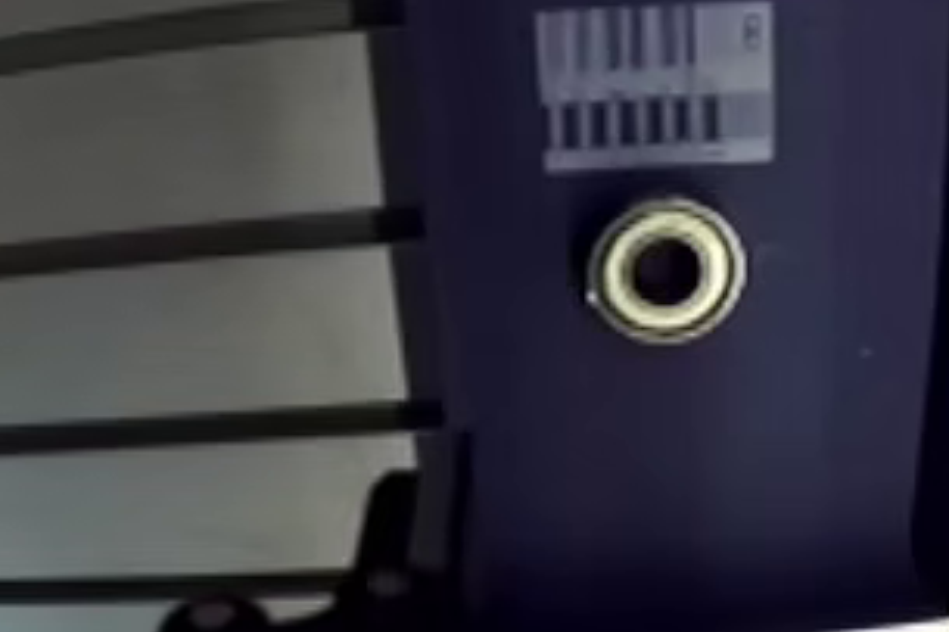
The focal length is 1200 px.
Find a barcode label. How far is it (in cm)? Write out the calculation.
Location: (658, 70)
Edge pixels: (538, 92), (771, 79)
Span in pixels = sqrt((771 - 538)^2 + (92 - 79)^2) = 233 px
True span ≈ 5.0 cm
Depth = focal length * true span / span in pixels = 1200 * 5.0 / 233 = 25.8 cm
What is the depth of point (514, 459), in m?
0.290
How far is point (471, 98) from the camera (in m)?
0.250
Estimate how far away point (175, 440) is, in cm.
29.6
